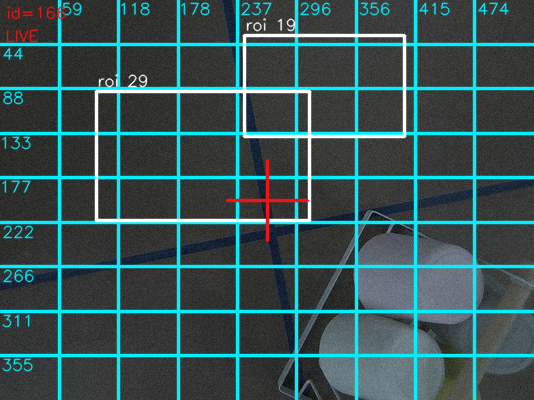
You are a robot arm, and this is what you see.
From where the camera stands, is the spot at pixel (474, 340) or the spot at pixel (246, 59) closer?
The spot at pixel (474, 340)

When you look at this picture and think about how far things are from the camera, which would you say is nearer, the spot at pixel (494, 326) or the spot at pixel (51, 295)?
The spot at pixel (494, 326)

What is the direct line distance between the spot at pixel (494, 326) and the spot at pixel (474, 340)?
2.3 centimetres

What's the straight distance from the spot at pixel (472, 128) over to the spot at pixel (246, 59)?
26.4 centimetres

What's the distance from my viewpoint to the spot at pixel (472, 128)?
43.7 centimetres

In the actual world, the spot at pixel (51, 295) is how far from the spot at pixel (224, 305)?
19.0 centimetres

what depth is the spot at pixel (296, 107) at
42.3 centimetres

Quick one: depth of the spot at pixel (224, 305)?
43.7 centimetres

